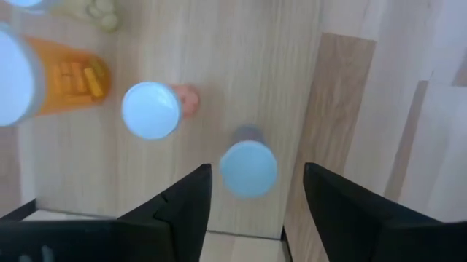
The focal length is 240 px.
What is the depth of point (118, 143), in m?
0.186
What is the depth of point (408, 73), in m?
0.205
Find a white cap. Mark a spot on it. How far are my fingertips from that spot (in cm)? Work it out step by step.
Where the fingertips would meet: at (257, 174), depth: about 11.0 cm
White cap: at (151, 105), depth: about 10.5 cm
Forward = object depth - fingertip depth = 10.5 - 11.0 = -0.5 cm
Right of the fingertips: about -4.8 cm
Down from the fingertips: about -3.2 cm
Total distance = sqrt(forward^2 + right^2 + down^2) = sqrt((-0.5)^2 + (-4.8)^2 + (-3.2)^2) = 5.8 cm
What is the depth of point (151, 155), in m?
0.188
